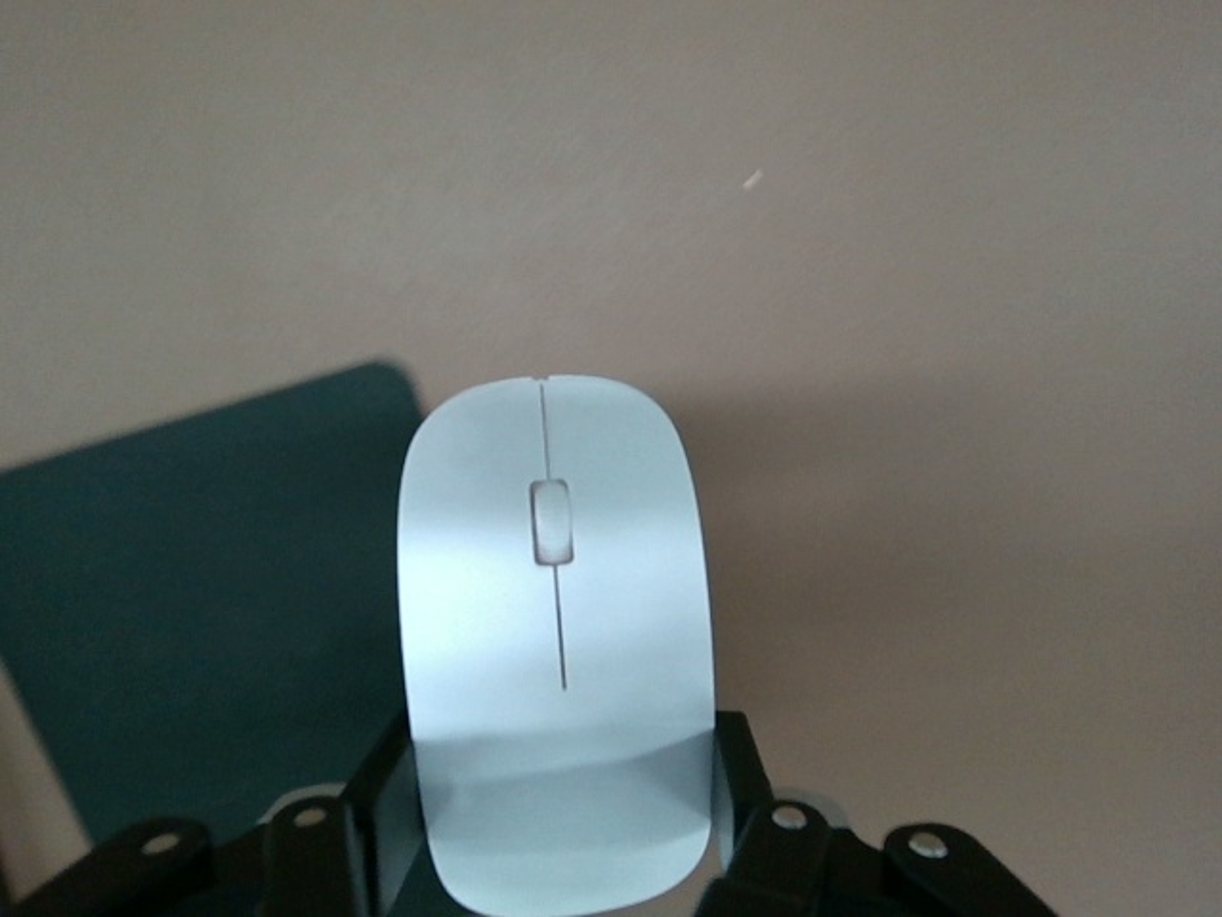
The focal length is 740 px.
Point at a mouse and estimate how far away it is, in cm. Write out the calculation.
Position in the image: (558, 629)
Endpoints: (404, 656), (711, 635)
Size in pixels = √((711 − 404)² + (656 − 635)²) = 308 px
Physical size ≈ 5.8 cm
Distance = focal length × physical size / size in pixels = 740 × 5.8 / 308 = 13.9 cm
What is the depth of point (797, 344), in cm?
24.7
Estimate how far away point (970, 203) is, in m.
0.242
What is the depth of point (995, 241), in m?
0.245
